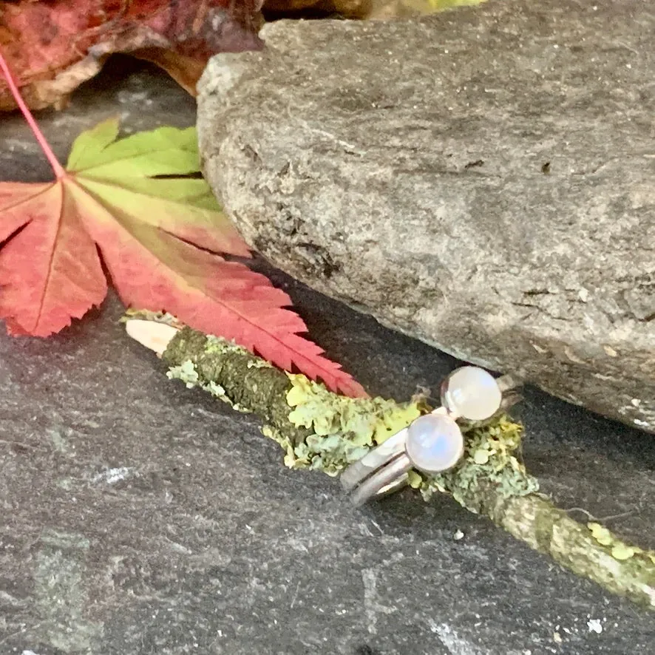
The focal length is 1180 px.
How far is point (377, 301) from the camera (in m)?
0.123
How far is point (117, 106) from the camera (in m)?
0.151
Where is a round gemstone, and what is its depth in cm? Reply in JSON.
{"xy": [434, 443], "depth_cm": 11.4}
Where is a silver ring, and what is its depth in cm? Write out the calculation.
Position in the image: (410, 455)
Edges: (350, 497), (511, 376)
Apparent size = sqrt((511 - 350)^2 + (497 - 376)^2) = 201 px
Real size: about 2.0 cm
Depth = focal length * real size / apparent size = 1180 * 2.0 / 201 = 11.7 cm
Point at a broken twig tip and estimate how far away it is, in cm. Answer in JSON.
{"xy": [151, 333], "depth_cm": 13.1}
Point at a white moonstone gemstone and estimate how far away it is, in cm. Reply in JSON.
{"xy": [471, 393], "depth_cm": 11.5}
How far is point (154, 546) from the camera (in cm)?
12.2
